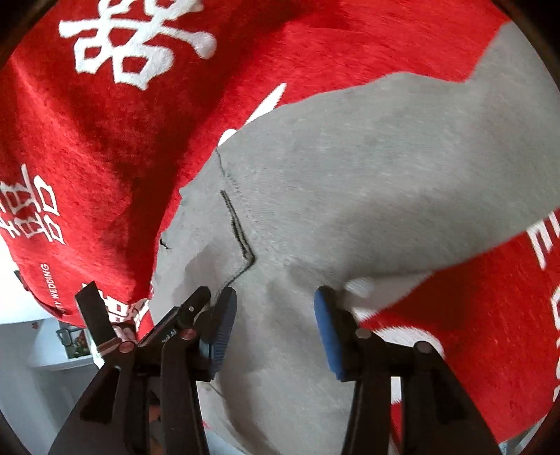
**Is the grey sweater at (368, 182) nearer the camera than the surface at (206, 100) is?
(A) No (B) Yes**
(B)

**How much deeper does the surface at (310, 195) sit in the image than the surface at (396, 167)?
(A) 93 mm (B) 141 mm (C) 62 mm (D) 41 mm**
(D)

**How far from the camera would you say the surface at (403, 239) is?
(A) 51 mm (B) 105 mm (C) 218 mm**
(B)

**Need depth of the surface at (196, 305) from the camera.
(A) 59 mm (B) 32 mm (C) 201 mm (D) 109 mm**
(C)

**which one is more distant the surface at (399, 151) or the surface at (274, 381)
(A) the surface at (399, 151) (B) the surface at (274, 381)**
(B)

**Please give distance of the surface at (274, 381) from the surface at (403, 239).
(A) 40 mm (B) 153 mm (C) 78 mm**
(B)

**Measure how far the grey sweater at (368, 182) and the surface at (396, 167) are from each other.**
20 mm

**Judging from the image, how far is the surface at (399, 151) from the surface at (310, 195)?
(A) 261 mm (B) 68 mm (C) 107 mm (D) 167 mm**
(B)

